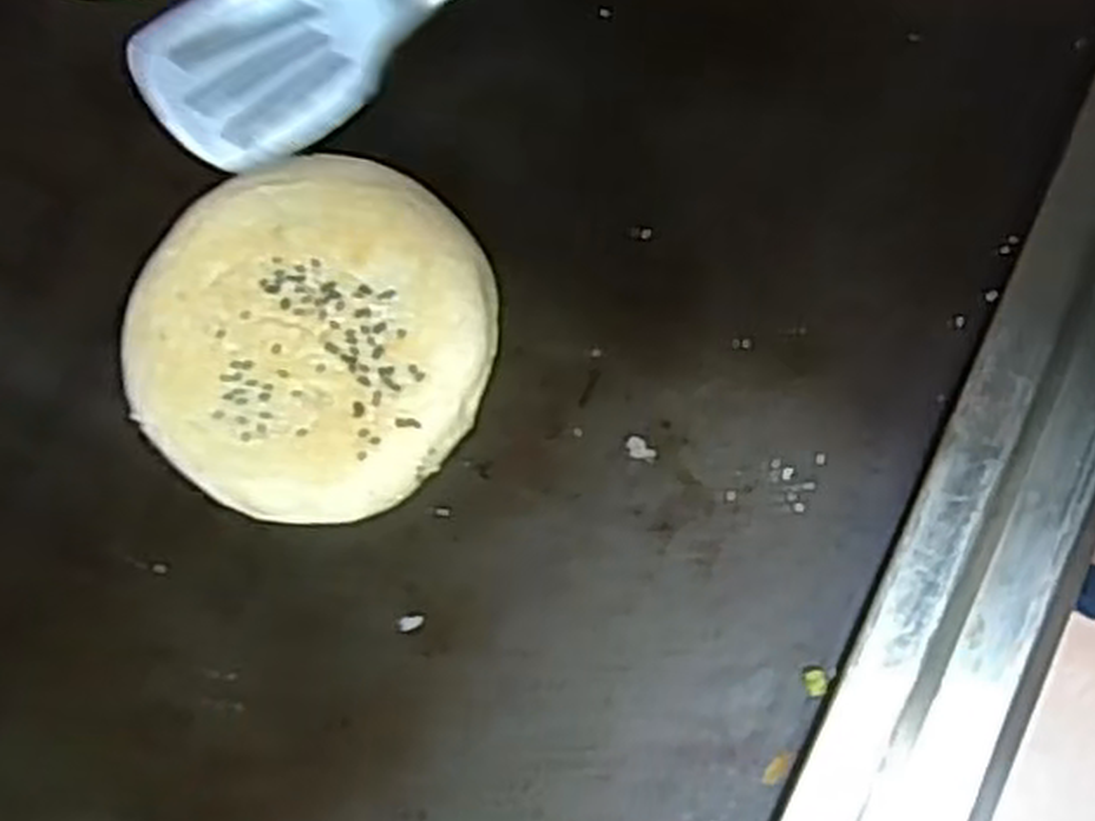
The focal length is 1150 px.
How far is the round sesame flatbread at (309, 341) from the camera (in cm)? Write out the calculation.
Edges: (119, 341), (499, 341)
Real size ≈ 12.9 cm
Size in pixels = 499 - 119 = 380 px
Distance from the camera = focal length * real size / size in pixels = 1150 * 12.9 / 380 = 39.0 cm
